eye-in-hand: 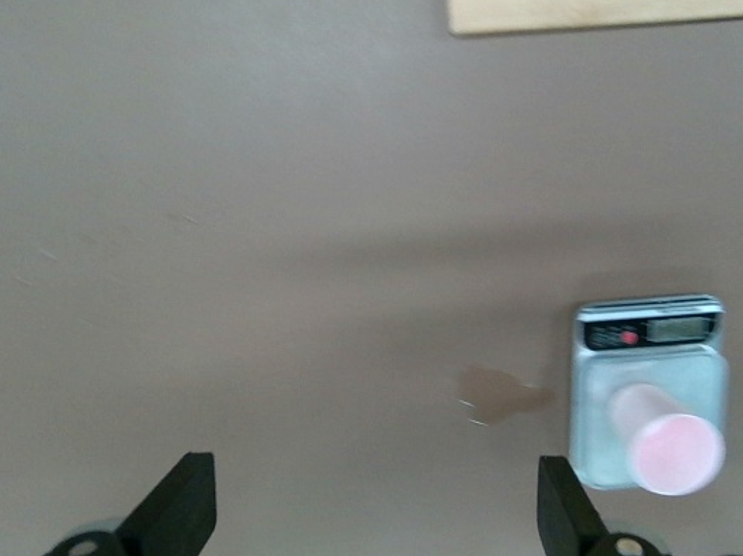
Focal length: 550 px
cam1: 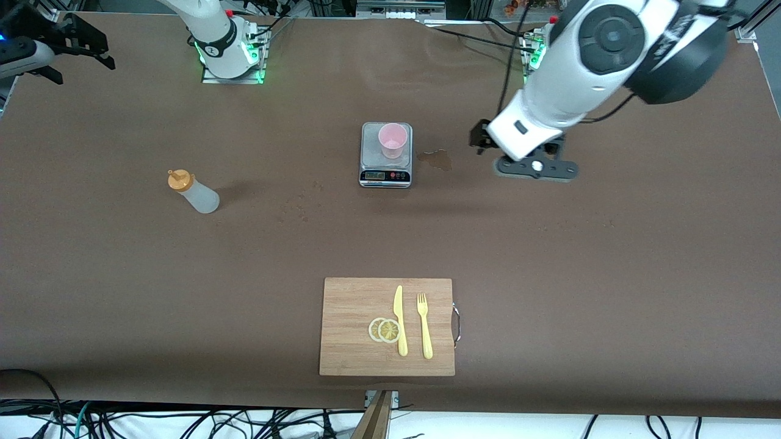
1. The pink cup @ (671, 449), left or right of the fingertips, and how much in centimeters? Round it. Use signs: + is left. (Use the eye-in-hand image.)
-22
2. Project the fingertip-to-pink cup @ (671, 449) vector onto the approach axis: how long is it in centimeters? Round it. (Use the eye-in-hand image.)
28
